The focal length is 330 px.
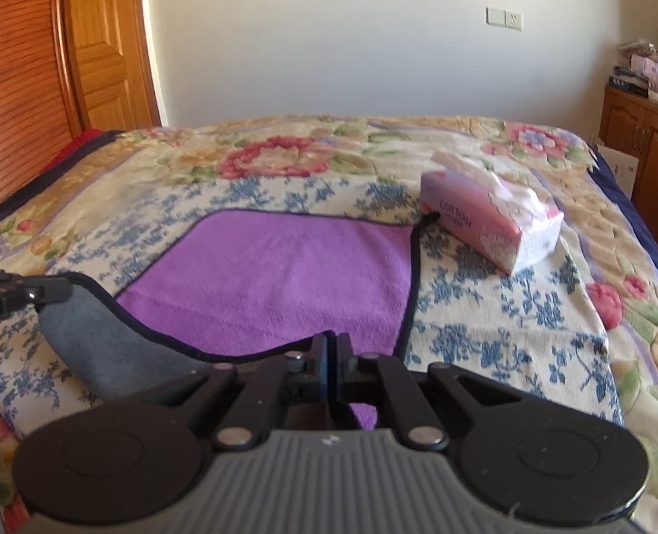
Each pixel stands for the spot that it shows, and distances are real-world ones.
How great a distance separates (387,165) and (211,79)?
1467mm

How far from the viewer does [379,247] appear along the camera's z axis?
0.325 m

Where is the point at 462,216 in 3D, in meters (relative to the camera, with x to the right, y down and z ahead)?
(0.139, -0.053, 0.317)

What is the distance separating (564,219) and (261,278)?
43.7cm

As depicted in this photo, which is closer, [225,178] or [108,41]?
[225,178]

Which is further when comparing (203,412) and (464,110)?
(464,110)

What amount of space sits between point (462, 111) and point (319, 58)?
722mm

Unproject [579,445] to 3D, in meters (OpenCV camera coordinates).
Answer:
(0.049, 0.035, 0.042)

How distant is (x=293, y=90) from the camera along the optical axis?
4.791 ft

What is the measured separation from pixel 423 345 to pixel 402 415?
18.0 centimetres

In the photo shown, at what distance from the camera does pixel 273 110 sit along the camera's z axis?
155.2cm

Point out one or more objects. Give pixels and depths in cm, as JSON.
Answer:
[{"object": "wooden door", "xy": [106, 64], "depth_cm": 114.3}]

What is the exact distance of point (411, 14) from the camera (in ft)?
3.560

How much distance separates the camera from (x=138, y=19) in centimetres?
120.8

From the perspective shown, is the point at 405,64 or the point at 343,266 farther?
the point at 405,64

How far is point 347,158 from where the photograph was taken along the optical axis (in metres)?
0.613

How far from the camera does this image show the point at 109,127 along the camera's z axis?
130.8cm

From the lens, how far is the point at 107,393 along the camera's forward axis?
0.158 metres
